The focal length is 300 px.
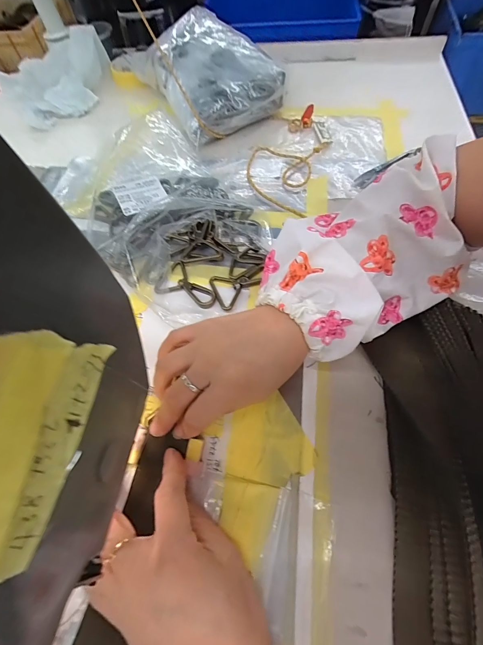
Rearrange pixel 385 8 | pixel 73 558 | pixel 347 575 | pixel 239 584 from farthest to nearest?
1. pixel 385 8
2. pixel 347 575
3. pixel 239 584
4. pixel 73 558

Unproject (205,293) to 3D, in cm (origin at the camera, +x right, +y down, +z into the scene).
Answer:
(-3.7, -2.9, 30.3)

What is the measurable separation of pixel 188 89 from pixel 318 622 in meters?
0.552

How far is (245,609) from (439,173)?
0.319 metres

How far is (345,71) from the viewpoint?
1.798ft

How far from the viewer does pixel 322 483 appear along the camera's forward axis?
0.218 m

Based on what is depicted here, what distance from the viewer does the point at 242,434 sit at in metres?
0.237

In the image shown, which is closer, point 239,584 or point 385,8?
point 239,584

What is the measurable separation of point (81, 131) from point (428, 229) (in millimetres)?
558

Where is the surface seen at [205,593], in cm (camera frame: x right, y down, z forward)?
(-1.9, 13.7, 15.6)

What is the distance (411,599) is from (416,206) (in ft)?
0.880

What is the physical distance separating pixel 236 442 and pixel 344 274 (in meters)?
0.149

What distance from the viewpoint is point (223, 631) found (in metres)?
0.151

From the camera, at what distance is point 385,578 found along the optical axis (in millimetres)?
192

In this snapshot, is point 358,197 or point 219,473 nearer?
point 219,473

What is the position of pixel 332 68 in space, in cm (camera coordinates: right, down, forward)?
(16.7, -47.0, 55.7)

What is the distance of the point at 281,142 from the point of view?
434 mm

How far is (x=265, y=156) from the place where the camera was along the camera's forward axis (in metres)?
0.398

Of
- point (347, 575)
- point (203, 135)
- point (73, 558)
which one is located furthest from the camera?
point (203, 135)

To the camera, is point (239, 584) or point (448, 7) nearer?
point (239, 584)

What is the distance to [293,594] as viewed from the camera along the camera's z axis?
191 mm

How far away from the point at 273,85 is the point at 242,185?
17.1 cm

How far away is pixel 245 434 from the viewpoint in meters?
0.237
